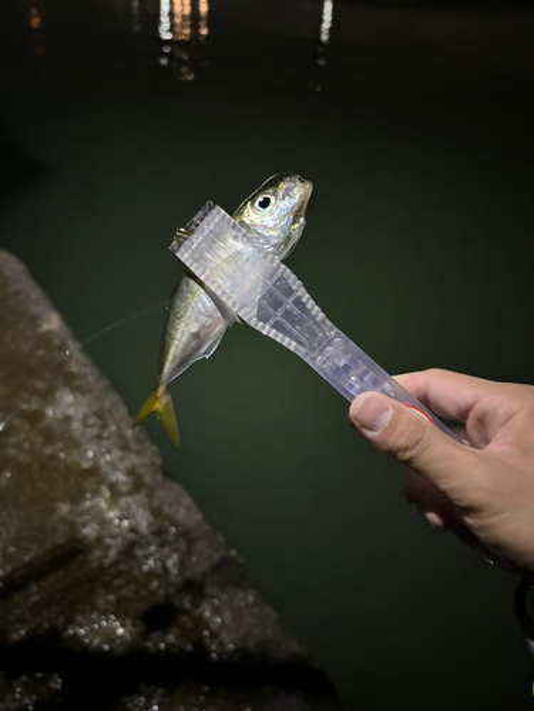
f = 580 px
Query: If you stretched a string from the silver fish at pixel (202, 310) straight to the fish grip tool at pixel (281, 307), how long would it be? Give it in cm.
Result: About 7cm, straight-line.
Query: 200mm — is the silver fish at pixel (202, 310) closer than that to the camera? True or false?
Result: false
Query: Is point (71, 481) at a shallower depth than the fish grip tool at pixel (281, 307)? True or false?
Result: false
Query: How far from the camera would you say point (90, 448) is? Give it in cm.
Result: The depth is 39cm.
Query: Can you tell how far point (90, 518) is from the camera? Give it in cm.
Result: Roughly 36cm.
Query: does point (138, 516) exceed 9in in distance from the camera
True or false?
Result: true
